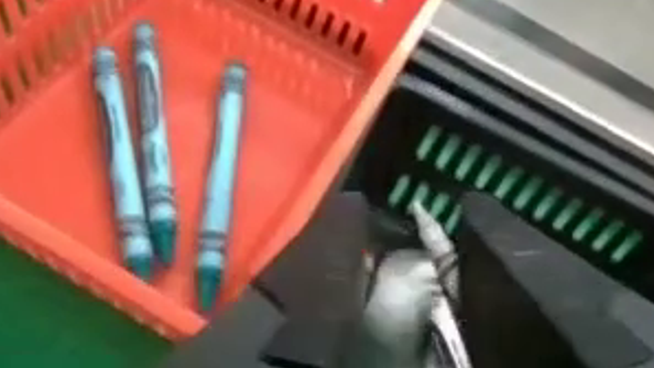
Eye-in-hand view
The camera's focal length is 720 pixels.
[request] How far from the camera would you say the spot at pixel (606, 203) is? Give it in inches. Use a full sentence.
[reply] The spot at pixel (606, 203) lies at roughly 8.4 in from the camera.
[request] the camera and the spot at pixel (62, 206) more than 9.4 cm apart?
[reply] yes
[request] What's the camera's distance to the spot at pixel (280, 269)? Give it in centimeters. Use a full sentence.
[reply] The range from the camera to the spot at pixel (280, 269) is 8.1 cm.
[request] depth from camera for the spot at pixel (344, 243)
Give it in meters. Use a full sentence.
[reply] The camera is separated from the spot at pixel (344, 243) by 0.087 m.
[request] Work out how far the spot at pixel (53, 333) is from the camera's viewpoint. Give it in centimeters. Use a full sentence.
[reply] The spot at pixel (53, 333) sits 20.6 cm from the camera.
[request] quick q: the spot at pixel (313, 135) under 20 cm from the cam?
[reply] no
